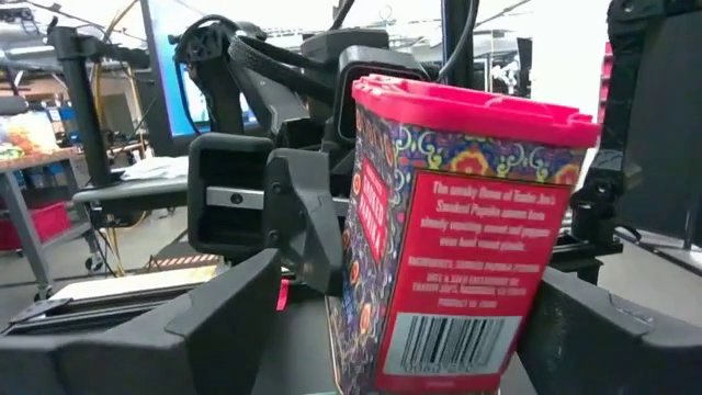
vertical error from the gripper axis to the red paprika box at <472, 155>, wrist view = up 4 centimetres
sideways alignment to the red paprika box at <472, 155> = right 1 centimetre
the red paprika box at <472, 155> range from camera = 6 centimetres
